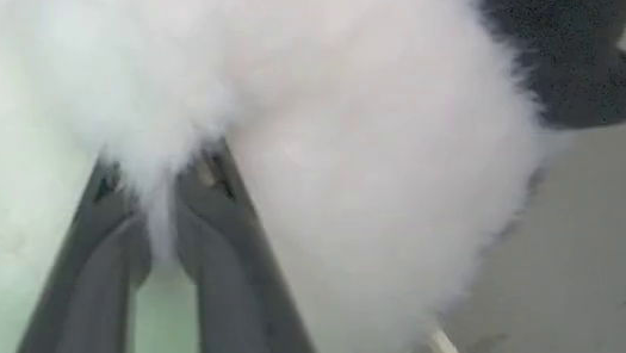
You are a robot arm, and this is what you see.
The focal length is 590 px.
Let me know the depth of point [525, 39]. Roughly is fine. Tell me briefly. About 12cm from the camera.
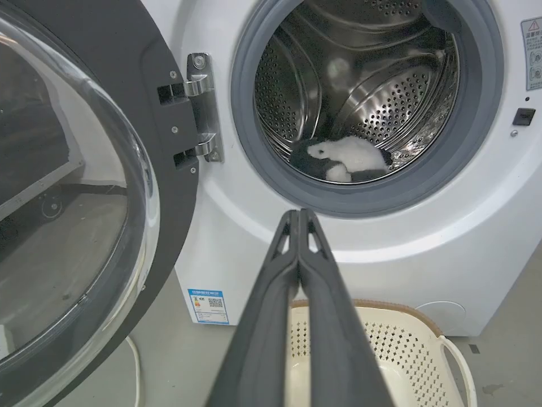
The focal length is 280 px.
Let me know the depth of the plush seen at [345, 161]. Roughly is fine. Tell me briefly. About 55cm from the camera.
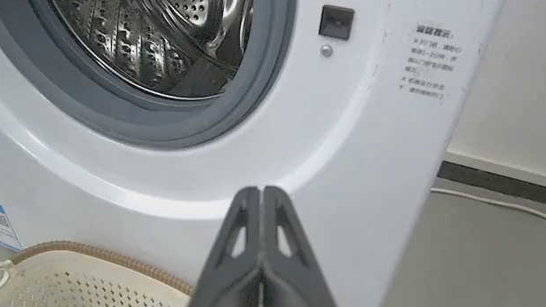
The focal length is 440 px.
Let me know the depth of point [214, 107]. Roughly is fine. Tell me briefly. About 39cm from the camera.
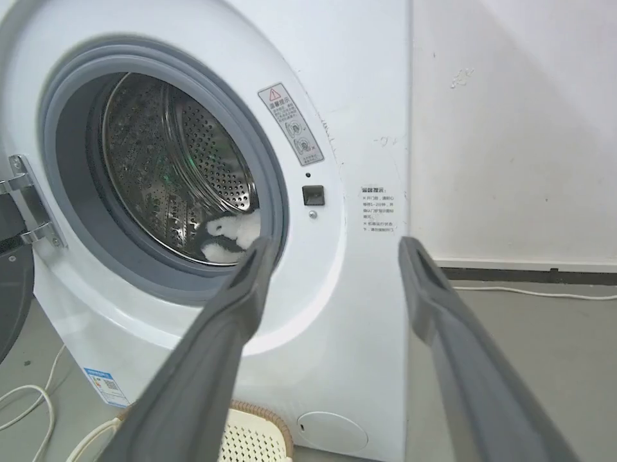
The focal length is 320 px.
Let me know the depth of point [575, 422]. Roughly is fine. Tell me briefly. About 51cm from the camera.
